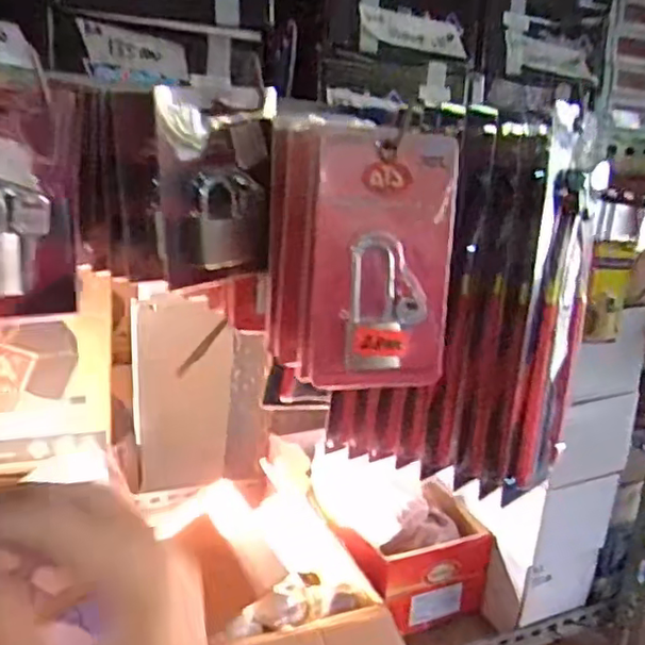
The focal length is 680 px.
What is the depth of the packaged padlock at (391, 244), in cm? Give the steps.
Endpoints: (388, 129), (369, 389)
Real size ~ 14.6 cm
Size in the image = sqrt((388 - 369)**2 + (389 - 129)**2) = 261 px
Depth = focal length * real size / size in the image = 680 * 14.6 / 261 = 38.0 cm
